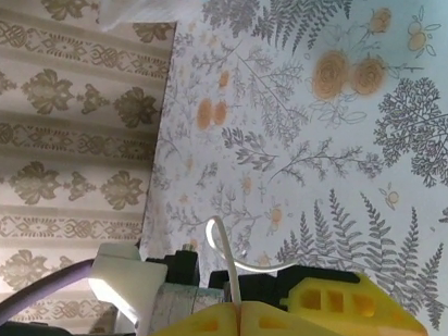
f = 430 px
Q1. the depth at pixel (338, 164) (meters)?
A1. 0.32m

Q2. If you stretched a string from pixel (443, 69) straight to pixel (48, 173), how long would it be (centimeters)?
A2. 58cm

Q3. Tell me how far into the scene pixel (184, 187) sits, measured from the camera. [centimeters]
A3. 55cm

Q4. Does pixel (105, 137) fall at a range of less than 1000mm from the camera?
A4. yes

